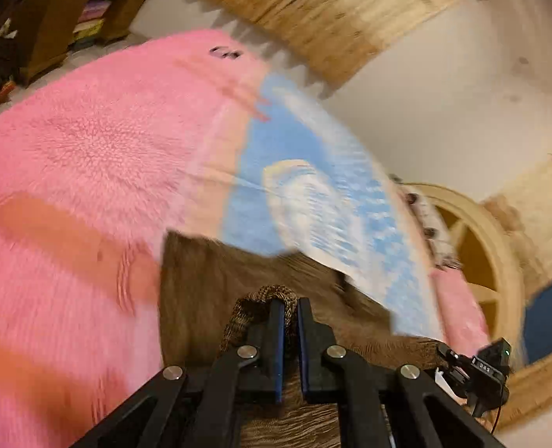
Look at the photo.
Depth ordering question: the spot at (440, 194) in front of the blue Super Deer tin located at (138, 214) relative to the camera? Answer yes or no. Not in view.
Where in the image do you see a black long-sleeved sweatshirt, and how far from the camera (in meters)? No black long-sleeved sweatshirt in view.
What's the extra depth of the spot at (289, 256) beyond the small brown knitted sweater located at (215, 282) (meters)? 0.102 m.
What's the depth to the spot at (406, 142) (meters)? 2.021 m.
